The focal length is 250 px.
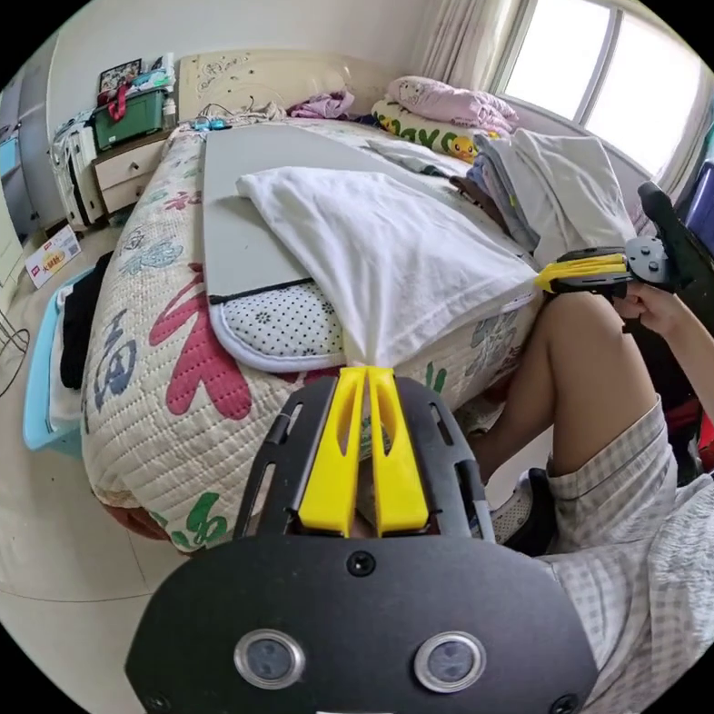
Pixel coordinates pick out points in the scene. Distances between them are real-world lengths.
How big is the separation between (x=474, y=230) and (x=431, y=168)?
0.51m

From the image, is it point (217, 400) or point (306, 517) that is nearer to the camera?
point (306, 517)

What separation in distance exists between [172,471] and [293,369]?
137mm

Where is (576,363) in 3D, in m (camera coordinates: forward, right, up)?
(0.338, 0.376, -0.009)

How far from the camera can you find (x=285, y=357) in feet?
0.66

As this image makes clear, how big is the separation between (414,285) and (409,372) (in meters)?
0.10

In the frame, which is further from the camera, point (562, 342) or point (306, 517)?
point (562, 342)

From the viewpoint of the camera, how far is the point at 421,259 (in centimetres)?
26.5

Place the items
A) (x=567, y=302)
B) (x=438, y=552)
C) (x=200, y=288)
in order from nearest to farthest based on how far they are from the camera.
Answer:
1. (x=438, y=552)
2. (x=200, y=288)
3. (x=567, y=302)

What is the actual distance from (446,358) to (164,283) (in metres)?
0.36

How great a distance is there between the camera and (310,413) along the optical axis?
9.3 cm

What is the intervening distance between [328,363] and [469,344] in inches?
8.91

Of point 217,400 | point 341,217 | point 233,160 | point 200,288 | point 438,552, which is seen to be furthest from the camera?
point 233,160

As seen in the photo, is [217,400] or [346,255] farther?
[346,255]

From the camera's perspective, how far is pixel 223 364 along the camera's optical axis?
0.19 metres

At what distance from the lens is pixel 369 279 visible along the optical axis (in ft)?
0.78

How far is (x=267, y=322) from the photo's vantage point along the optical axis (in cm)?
20.0

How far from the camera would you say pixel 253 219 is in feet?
1.00

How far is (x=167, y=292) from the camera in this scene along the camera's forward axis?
219mm

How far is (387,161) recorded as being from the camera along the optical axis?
2.281 feet

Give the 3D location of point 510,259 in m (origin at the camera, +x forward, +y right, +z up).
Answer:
(0.330, 0.234, 0.151)

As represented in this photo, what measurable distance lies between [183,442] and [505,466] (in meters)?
0.94

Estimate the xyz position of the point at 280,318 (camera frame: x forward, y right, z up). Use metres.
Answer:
(0.206, -0.064, 0.032)
